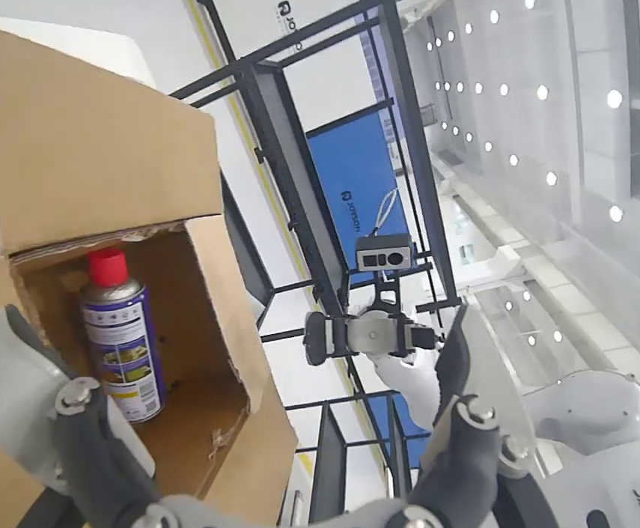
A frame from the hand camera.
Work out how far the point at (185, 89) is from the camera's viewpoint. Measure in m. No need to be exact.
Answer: Maybe 0.89 m.
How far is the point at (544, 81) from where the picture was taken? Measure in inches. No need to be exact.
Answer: It's about 206 in away.
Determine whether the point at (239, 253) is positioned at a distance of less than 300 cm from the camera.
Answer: Yes
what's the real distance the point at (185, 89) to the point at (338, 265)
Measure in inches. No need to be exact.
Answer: They're about 30 in apart.
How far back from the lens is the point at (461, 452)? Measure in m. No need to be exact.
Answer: Roughly 0.07 m.
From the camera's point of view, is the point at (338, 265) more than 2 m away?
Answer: No
